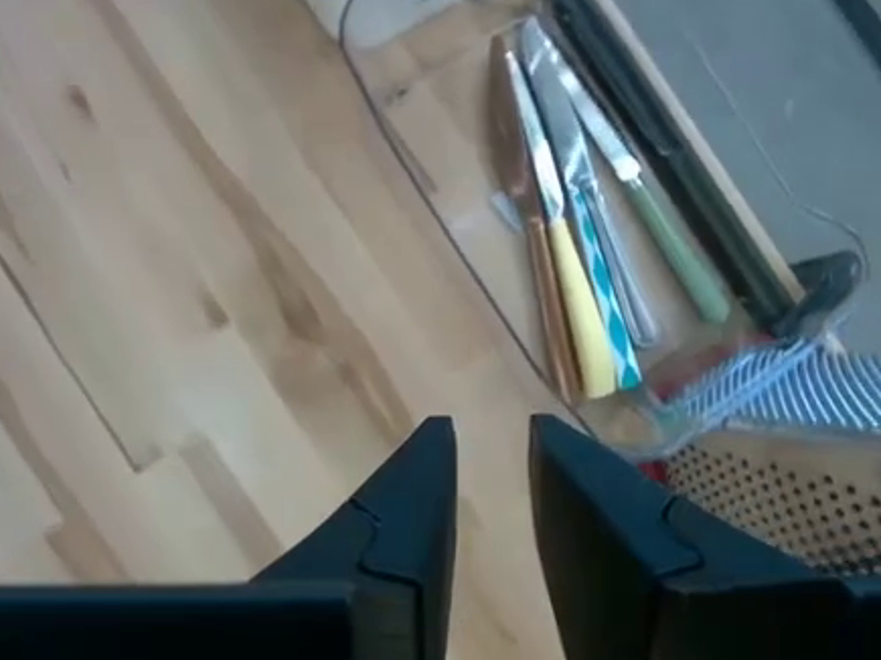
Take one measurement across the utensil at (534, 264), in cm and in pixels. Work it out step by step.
Actual size ≈ 22.5 cm
Opposite edges: (493, 39), (559, 394)
Size in pixels = √((559 − 493)² + (394 − 39)²) = 361 px
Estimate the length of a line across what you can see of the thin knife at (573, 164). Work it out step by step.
Actual size ≈ 23.7 cm
Opposite edges: (532, 22), (637, 385)
Size in pixels = √((637 − 532)² + (385 − 22)²) = 378 px
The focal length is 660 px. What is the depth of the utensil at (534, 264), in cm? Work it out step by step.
Depth = focal length × actual size / size in pixels = 660 × 22.5 / 361 = 41.1 cm
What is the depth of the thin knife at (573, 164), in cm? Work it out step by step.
Depth = focal length × actual size / size in pixels = 660 × 23.7 / 378 = 41.4 cm
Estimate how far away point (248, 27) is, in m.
0.393
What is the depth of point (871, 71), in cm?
144.2
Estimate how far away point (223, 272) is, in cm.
37.8
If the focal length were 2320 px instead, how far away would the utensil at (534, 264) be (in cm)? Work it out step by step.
Depth = focal length × actual size / size in pixels = 2320 × 22.5 / 361 = 144.6 cm
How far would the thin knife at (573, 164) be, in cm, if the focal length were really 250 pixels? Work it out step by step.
Depth = focal length × actual size / size in pixels = 250 × 23.7 / 378 = 15.7 cm
